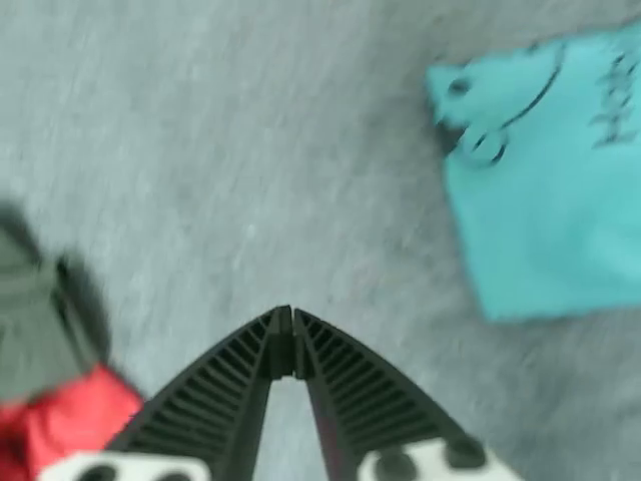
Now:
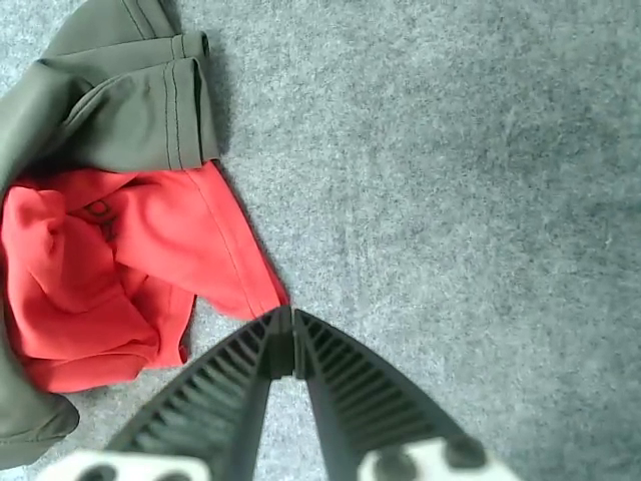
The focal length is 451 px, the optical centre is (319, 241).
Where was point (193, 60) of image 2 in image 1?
[55, 290]
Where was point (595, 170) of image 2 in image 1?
[427, 292]
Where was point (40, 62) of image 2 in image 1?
out of view
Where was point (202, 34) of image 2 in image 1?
[61, 258]
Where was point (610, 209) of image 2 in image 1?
[450, 322]
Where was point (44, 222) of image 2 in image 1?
out of view
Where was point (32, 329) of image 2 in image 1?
out of view
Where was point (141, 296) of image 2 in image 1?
out of view
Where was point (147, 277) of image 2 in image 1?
out of view
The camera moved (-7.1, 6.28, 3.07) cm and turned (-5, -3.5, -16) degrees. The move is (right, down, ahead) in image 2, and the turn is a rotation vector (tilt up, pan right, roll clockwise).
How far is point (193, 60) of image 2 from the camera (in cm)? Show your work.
In image 1: (55, 290)
Lens distortion: small
With the camera's turn undone = (55, 290) rotated by (5, 3.5, 16) degrees = (92, 182)
Parallax in y = 182 - 60 = 122 px
Pixels from centre = 182 - 241 = -59 px
Depth = (focal length * move down - pixels from centre * move ahead) / parallax = (451 * 6.28 - (-59) * 3.07) / 122 = (2832.28 - (-181.13)) / 122 = 3013.41 / 122 = 24.7 cm
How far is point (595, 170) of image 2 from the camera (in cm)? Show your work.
In image 1: (427, 292)
Lens distortion: small
With the camera's turn undone = (427, 292) rotated by (5, 3.5, 16) degrees = (442, 285)
Parallax in x = 442 - 595 = -153 px
Pixels from centre = 442 - 319 = 123 px
Depth = (focal length * move right - pixels from centre * move ahead) / parallax = (451 * (-7.1) - 123 * 3.07) / (-153) = (-3202.1 - 377.61) / (-153) = -3579.71 / (-153) = 23.4 cm
